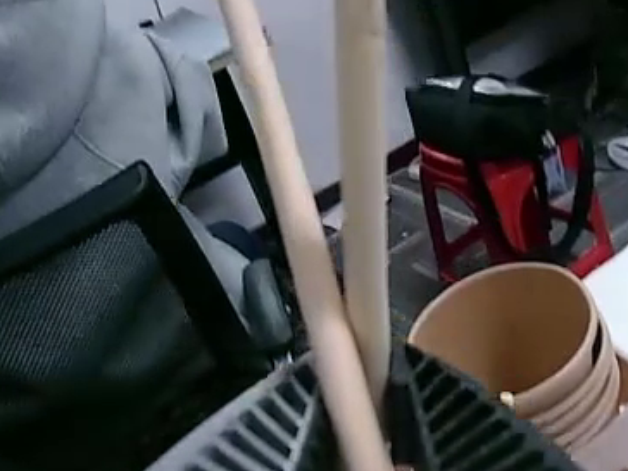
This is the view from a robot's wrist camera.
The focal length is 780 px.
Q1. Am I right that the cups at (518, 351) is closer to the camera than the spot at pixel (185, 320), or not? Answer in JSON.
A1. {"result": true}

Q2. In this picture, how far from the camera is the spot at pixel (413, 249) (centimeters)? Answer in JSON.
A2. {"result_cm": 211.9}

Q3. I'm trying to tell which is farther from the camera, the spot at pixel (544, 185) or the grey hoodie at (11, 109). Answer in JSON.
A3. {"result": "spot at pixel (544, 185)"}

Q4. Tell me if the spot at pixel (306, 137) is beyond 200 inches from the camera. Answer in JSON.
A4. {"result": false}

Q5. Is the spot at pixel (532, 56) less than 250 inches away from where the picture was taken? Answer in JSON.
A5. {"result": true}

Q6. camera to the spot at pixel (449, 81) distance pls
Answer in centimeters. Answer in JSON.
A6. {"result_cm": 160.9}

